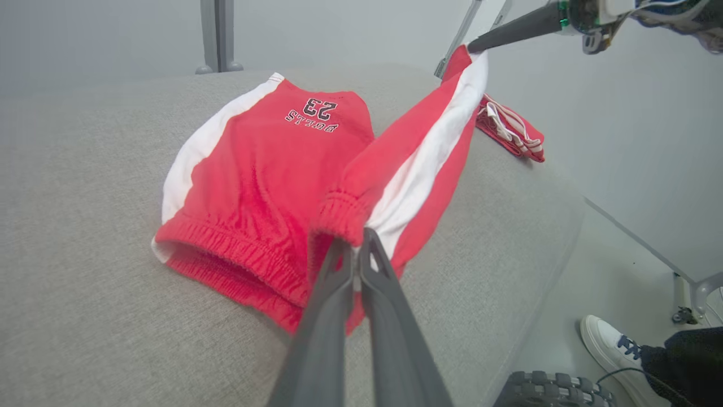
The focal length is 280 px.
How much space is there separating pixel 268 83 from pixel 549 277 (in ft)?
1.319

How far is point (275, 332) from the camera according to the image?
6.99 inches

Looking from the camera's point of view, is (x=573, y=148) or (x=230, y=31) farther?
(x=573, y=148)

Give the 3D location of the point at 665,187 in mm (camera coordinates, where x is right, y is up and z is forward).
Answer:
(1010, 95, 869)

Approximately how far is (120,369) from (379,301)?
6.26 inches

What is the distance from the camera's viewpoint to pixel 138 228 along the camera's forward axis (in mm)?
189

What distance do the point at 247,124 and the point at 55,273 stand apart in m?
0.183

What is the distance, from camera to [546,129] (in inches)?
41.30

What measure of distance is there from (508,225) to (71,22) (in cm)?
71.1

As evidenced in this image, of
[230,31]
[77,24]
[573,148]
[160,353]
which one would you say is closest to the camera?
[160,353]

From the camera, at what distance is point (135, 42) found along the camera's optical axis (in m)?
0.480

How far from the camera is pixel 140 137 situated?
243mm

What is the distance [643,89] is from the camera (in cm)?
81.4

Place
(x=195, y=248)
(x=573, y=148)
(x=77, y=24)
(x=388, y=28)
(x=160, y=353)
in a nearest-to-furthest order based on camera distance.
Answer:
(x=160, y=353), (x=195, y=248), (x=77, y=24), (x=388, y=28), (x=573, y=148)

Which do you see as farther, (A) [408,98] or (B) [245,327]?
(A) [408,98]

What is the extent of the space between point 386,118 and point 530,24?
0.629 feet

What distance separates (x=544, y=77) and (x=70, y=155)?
1.281 metres

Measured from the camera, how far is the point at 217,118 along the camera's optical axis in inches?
10.61

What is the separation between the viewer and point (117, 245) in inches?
6.98

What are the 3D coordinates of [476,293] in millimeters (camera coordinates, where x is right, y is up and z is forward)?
(107, -71, 255)

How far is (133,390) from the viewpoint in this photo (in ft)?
0.453

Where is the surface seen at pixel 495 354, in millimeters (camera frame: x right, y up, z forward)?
(109, -112, 221)
